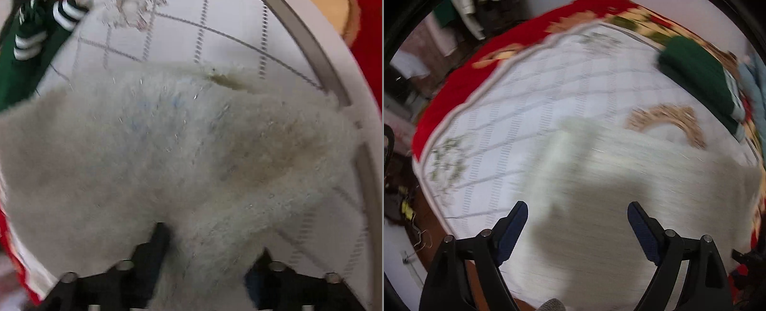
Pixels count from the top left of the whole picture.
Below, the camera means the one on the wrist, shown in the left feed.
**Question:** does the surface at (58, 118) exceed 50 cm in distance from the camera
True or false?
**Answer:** False.

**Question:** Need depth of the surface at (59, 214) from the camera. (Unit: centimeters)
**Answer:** It's roughly 18.2 cm from the lens.

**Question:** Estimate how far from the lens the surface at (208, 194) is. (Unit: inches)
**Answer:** Roughly 6.1 in from the viewpoint.

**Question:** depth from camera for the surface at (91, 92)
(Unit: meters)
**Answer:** About 0.218 m.

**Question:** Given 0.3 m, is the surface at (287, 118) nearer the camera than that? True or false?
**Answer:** True.

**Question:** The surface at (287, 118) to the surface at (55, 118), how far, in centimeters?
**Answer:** They're about 29.3 cm apart.

